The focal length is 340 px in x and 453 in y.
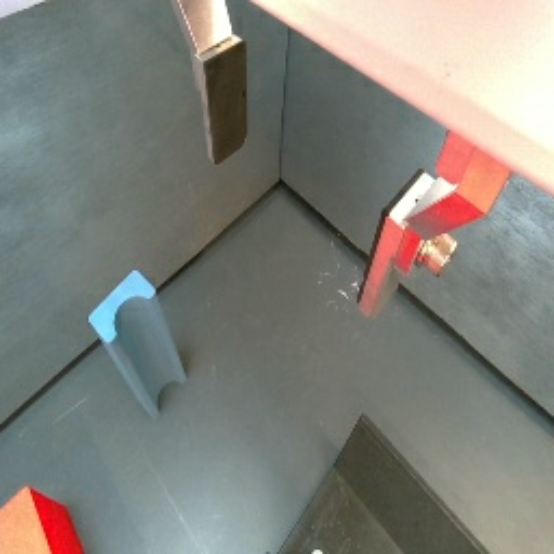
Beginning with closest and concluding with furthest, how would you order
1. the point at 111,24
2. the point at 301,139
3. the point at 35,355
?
the point at 35,355 → the point at 111,24 → the point at 301,139

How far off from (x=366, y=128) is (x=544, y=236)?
17.4cm

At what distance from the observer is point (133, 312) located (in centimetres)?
23.2

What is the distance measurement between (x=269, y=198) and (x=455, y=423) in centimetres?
25.8

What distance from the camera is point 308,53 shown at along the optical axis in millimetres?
395

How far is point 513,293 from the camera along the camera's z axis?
286mm

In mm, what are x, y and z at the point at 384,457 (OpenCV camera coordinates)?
(80, 95, 239)

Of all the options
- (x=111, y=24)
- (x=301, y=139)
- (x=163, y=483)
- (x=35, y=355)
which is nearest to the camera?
(x=163, y=483)

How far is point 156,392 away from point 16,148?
191mm

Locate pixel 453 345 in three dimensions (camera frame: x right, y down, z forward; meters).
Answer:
(0.171, 0.046, 0.315)

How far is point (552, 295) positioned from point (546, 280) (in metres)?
0.010

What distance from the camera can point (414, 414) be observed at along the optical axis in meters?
0.285

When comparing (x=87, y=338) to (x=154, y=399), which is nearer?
(x=154, y=399)

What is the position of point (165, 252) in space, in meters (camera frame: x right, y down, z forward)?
(-0.106, -0.021, 0.342)

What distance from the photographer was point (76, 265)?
0.302m

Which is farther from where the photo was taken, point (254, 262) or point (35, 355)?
point (254, 262)

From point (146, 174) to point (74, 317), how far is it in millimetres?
119

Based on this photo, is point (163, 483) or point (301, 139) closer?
point (163, 483)

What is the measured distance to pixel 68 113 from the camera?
0.294m

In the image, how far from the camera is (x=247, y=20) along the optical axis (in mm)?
376

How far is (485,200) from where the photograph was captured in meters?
0.085

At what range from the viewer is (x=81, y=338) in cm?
30.5

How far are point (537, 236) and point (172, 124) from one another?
0.338m
